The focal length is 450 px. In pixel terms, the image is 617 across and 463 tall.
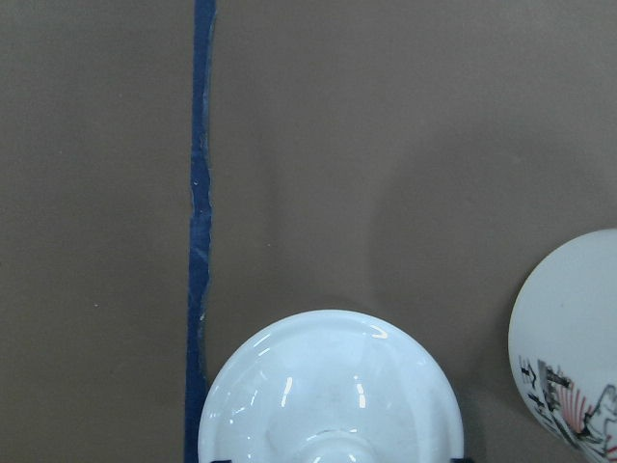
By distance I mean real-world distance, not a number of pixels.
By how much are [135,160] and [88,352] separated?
8.7cm

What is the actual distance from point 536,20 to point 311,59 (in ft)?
0.340

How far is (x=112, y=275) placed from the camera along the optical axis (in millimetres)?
197

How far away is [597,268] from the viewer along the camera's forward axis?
158 mm

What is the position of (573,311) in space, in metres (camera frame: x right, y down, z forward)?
(0.092, 0.027, 0.156)

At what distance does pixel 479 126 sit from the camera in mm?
201

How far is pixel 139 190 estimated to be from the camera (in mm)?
198

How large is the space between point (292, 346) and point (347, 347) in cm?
2.1

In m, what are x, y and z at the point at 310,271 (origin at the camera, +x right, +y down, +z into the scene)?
(0.001, 0.017, 0.198)

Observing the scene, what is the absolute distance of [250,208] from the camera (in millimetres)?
198

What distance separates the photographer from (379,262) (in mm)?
199

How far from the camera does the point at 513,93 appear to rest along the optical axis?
201mm

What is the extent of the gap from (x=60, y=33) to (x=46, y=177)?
0.211 feet

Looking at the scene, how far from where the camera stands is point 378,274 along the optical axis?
19.9cm

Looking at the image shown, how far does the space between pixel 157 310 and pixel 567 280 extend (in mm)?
167

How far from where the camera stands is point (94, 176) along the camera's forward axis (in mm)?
197

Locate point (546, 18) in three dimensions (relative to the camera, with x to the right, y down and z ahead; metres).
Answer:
(0.108, -0.097, 0.202)

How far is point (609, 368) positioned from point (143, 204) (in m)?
0.182
